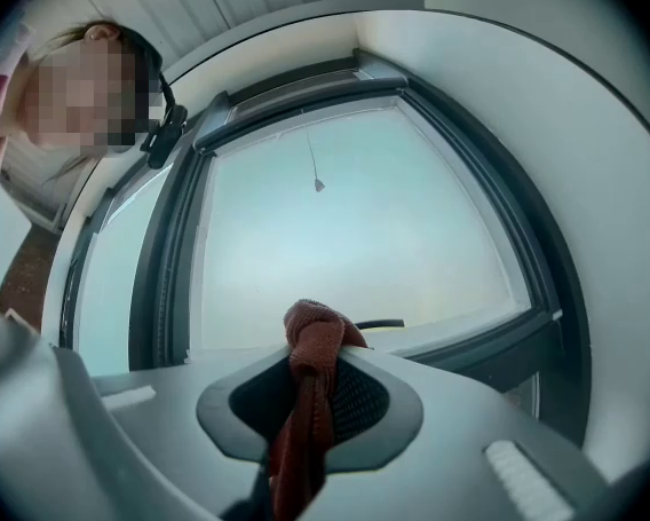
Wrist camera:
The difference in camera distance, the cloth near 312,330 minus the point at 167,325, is -9.2 inches.
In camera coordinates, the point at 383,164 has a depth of 16.6 inches.
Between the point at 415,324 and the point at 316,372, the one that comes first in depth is the point at 316,372.
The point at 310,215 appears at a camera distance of 15.9 inches.
